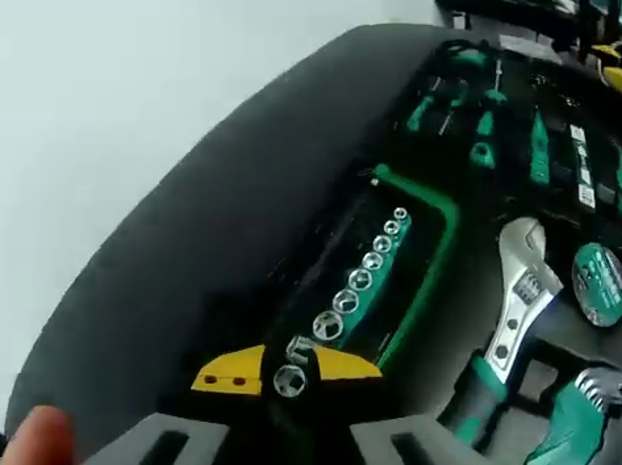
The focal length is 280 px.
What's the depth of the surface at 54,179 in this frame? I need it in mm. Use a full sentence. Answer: The z-distance from the camera to the surface at 54,179 is 224 mm.
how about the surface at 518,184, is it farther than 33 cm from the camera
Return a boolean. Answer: False
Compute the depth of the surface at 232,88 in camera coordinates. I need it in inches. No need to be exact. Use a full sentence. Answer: The z-distance from the camera to the surface at 232,88 is 15 in.
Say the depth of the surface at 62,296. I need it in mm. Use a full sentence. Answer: The surface at 62,296 appears at a camera distance of 274 mm.
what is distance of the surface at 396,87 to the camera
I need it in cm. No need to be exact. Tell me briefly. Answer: The depth of the surface at 396,87 is 27 cm.
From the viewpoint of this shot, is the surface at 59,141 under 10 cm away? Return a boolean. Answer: False
